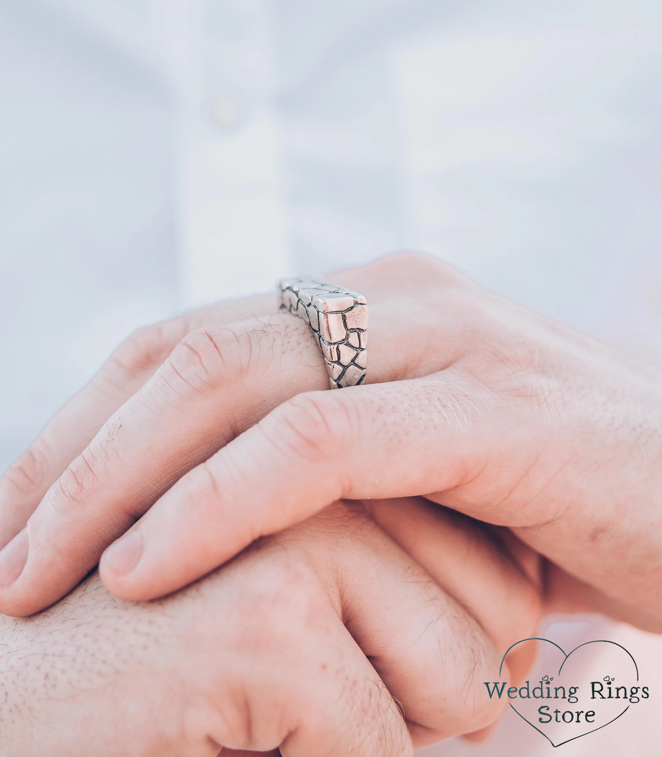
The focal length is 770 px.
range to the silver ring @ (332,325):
151 millimeters
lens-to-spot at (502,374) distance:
155 millimeters
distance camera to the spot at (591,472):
151 millimeters
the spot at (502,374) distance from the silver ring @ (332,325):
36 millimeters
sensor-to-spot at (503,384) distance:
153 millimeters
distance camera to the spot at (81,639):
138 millimeters
